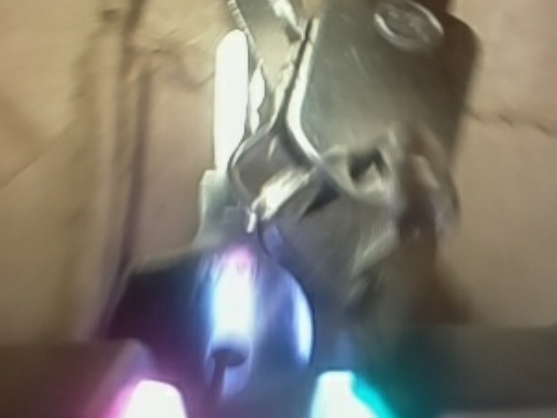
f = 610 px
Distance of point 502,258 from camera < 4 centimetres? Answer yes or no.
no

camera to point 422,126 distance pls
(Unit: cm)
Point 422,126 sits about 8.3 centimetres away.

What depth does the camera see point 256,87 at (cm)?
It's 8.4 centimetres away.

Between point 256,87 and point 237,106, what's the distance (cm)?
roughly 0.4 centimetres

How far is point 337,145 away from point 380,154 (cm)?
Straight line: 0.6 centimetres.

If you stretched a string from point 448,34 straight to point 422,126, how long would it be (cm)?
Somewhere around 1.3 centimetres.

